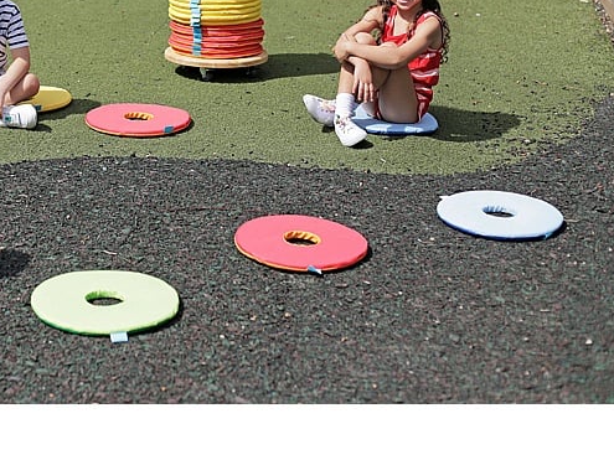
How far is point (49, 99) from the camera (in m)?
6.379
